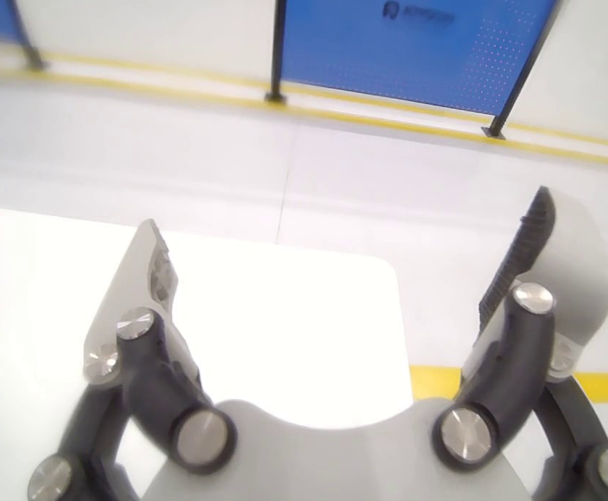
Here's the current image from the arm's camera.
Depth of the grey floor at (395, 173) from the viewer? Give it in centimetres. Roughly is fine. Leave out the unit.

164

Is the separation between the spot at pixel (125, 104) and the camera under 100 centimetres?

no

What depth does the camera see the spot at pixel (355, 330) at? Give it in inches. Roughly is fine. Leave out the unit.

17

